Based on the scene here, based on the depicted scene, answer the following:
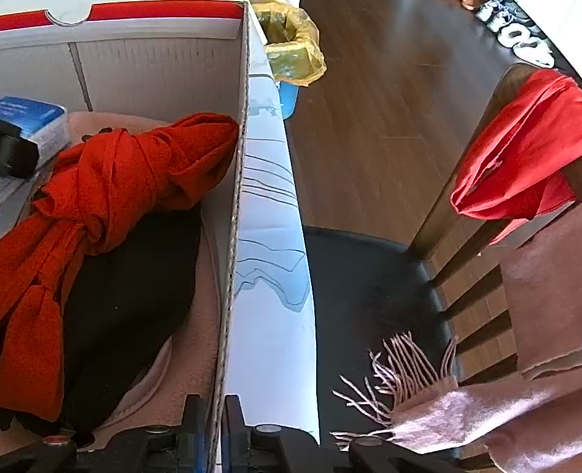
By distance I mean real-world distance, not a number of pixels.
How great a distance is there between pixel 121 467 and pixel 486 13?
240.3 cm

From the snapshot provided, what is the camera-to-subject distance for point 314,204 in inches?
47.12

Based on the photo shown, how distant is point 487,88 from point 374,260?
1.370 meters

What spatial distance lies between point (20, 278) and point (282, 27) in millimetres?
1234

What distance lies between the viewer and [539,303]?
0.397m

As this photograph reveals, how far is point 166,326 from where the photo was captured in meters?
0.200

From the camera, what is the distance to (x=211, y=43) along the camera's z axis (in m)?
0.238

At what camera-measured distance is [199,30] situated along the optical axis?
0.755ft

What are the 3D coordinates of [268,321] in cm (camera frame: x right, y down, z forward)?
(-1.2, 4.5, 23.9)

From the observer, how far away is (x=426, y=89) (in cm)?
155.0

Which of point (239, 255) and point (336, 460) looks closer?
point (336, 460)

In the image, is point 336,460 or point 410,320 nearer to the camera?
point 336,460

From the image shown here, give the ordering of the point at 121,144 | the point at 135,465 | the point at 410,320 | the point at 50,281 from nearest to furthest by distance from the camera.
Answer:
1. the point at 135,465
2. the point at 50,281
3. the point at 121,144
4. the point at 410,320

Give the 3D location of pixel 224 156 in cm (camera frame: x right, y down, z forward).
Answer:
(-3.3, -4.1, 22.7)

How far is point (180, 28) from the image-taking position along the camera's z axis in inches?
8.97

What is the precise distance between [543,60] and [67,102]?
6.941ft

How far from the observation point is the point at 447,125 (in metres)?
1.459
